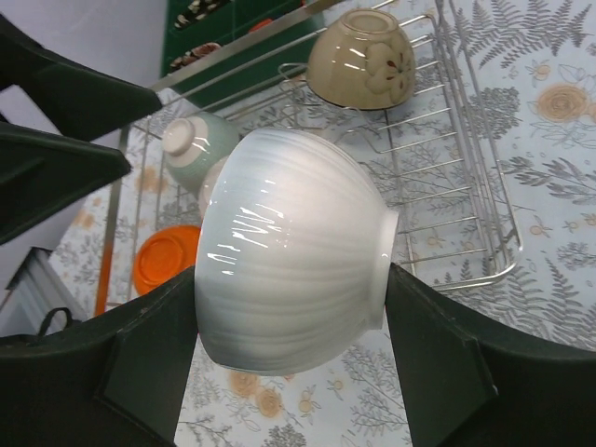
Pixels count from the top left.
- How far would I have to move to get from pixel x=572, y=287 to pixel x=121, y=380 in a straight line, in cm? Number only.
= 34.1
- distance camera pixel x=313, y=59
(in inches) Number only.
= 14.1
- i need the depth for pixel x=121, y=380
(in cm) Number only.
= 7.7
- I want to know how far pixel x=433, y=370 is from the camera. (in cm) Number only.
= 9.3
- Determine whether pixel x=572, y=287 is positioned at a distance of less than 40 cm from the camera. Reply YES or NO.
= YES
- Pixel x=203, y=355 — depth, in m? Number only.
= 0.442
